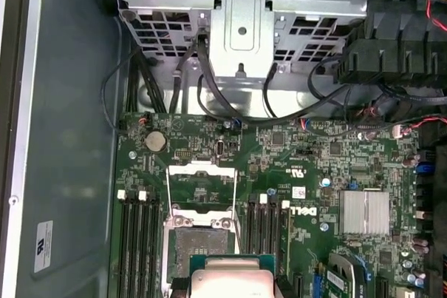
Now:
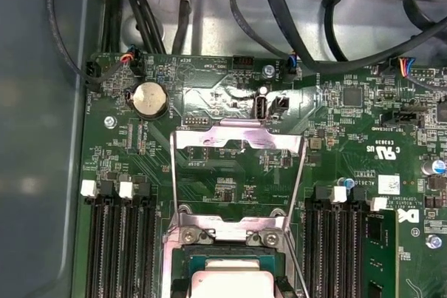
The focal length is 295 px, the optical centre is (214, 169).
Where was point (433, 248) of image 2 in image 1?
[323, 231]
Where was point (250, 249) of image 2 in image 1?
[214, 230]
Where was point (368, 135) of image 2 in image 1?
[287, 162]
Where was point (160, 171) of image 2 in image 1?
[162, 184]
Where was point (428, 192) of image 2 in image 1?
[323, 197]
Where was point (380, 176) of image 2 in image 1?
[293, 187]
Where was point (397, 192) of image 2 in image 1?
[304, 197]
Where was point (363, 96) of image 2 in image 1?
[285, 138]
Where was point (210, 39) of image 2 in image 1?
[193, 100]
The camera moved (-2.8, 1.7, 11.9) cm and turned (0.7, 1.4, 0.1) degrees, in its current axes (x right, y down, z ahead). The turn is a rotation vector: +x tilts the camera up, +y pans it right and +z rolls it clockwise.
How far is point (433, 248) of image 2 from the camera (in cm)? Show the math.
Match in image 1: (323, 231)
Lens distortion: small
With the camera's turn undone = (323, 231) rotated by (-0.7, -1.4, -0.1) degrees = (315, 234)
Parallax in x = 315 - 433 = -118 px
Pixels from centre = 315 - 214 = 101 px
Depth = (focal length · move right - pixels from centre · move ahead) / parallax = (295 · (-2.8) - 101 · 11.9) / (-118) = (-826 - 1201.9) / (-118) = -2027.9 / (-118) = 17.2 cm
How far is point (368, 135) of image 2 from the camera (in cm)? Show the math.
Match in image 1: (287, 162)
Lens distortion: small
With the camera's turn undone = (287, 162) rotated by (-0.7, -1.4, -0.1) degrees = (279, 166)
Parallax in x = 279 - 368 = -89 px
Pixels from centre = 279 - 214 = 65 px
Depth = (focal length · move right - pixels from centre · move ahead) / parallax = (295 · (-2.8) - 65 · 11.9) / (-89) = (-826 - 773.5) / (-89) = -1599.5 / (-89) = 18.0 cm
